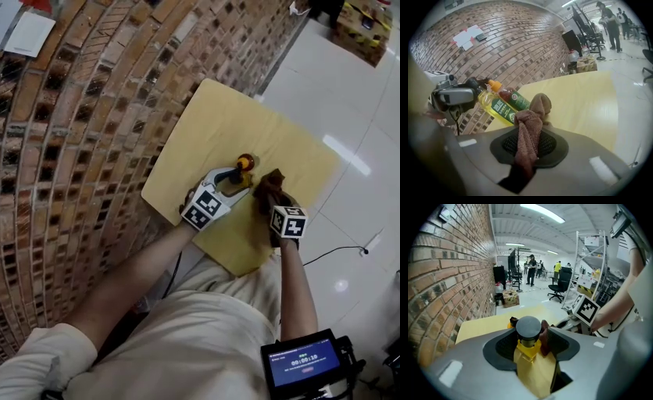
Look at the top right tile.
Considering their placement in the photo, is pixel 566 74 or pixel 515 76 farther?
pixel 566 74

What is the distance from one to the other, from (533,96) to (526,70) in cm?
45.9

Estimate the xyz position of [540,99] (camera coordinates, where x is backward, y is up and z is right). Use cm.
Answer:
(-10.9, -0.6, 1.9)

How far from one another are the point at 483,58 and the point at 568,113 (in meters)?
0.69

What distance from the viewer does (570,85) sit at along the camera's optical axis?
173 millimetres

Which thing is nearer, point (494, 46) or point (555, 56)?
point (494, 46)

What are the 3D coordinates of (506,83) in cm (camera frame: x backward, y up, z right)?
(-52.1, 11.7, -22.9)

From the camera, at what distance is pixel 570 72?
1.27 metres

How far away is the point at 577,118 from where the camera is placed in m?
0.10

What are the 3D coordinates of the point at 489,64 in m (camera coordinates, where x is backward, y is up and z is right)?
(-0.418, 0.283, -0.368)

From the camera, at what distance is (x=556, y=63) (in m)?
0.98

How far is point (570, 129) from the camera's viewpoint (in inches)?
3.68

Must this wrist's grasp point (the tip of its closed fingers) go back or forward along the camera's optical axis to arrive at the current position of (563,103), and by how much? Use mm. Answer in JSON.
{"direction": "forward", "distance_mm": 41}

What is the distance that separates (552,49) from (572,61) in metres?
0.82

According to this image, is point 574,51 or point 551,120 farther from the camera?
point 574,51

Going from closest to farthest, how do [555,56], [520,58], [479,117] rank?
[479,117] → [520,58] → [555,56]

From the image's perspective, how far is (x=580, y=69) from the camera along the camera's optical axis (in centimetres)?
89.9

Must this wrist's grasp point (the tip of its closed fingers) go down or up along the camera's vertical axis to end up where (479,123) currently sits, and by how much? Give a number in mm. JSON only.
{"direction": "down", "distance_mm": 200}

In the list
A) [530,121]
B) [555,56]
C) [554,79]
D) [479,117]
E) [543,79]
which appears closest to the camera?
[530,121]

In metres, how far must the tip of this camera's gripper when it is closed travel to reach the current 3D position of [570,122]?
0.09

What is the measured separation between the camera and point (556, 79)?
0.26m

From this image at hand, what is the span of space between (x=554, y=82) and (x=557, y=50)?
1.27 meters

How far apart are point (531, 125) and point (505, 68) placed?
0.58 m

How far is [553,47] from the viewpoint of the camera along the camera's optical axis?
0.93m

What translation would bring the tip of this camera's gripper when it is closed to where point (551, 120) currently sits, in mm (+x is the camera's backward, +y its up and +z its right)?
(-32, -11, 61)

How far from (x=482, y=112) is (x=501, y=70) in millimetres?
419

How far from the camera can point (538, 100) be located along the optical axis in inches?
4.27
